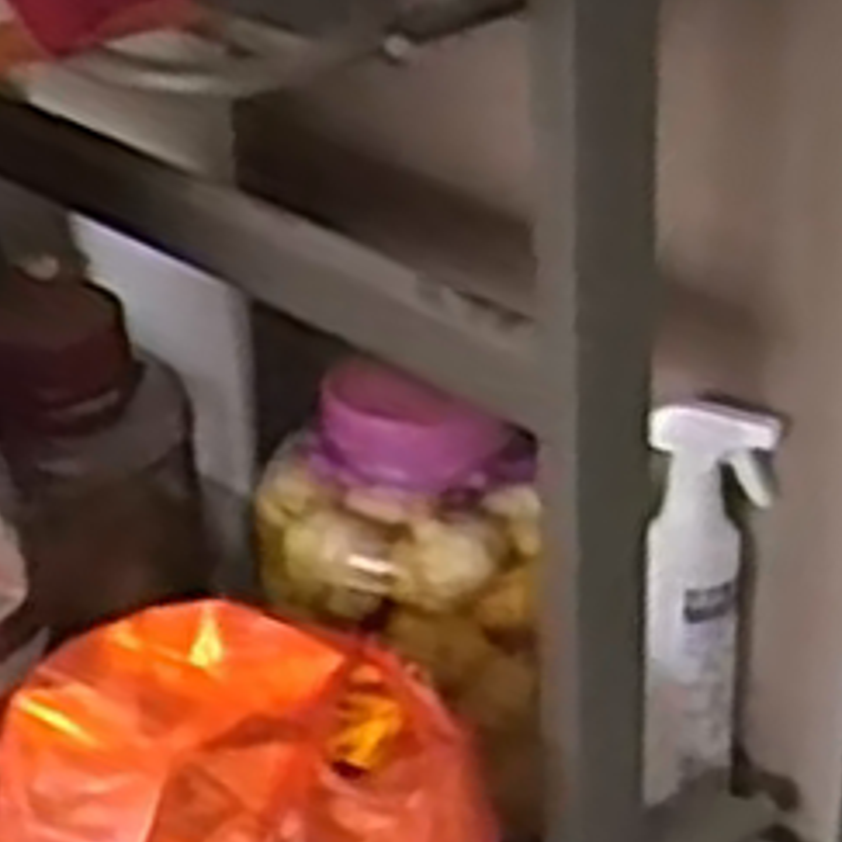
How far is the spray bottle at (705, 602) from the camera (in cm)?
136.2
